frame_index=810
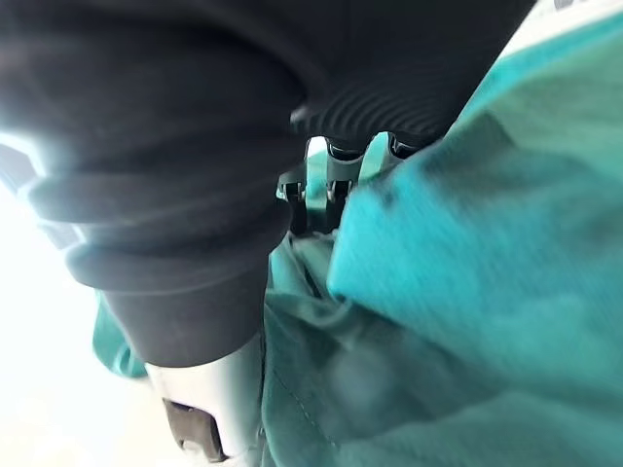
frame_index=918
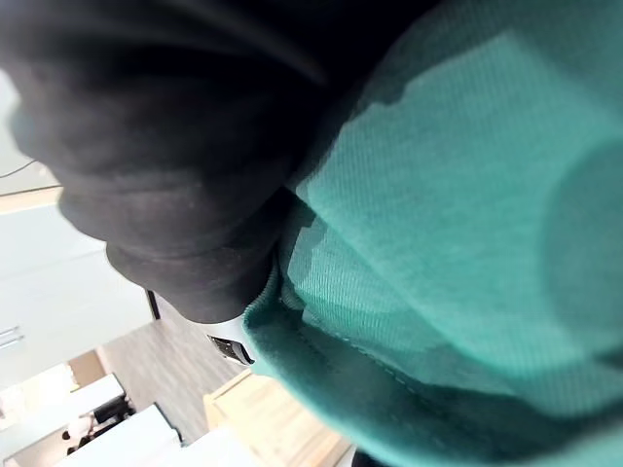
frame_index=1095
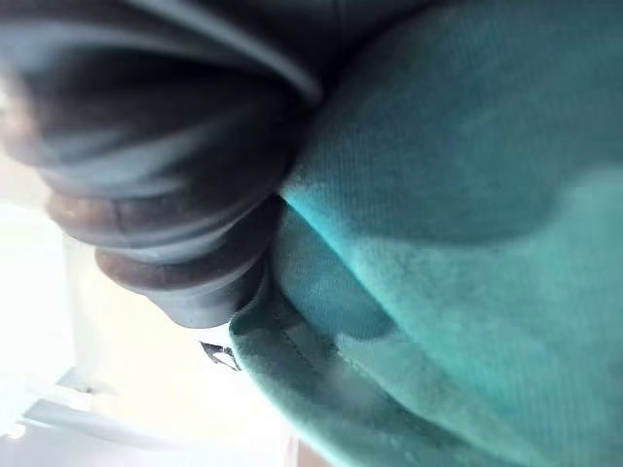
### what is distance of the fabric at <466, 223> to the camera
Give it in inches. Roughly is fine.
Roughly 2 inches

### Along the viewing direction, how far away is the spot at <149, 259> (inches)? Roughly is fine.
Roughly 3 inches

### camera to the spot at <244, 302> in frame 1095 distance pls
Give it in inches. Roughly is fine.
Roughly 4 inches

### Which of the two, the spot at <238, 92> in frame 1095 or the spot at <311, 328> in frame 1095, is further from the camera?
The spot at <311, 328> in frame 1095

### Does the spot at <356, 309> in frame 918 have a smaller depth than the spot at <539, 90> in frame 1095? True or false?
False

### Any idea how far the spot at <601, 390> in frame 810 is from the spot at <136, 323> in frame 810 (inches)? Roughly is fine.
Roughly 5 inches

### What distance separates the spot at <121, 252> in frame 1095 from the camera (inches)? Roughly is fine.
Roughly 3 inches

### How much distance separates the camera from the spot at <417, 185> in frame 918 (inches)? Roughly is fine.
Roughly 3 inches

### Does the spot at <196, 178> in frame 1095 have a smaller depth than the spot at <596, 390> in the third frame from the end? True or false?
True

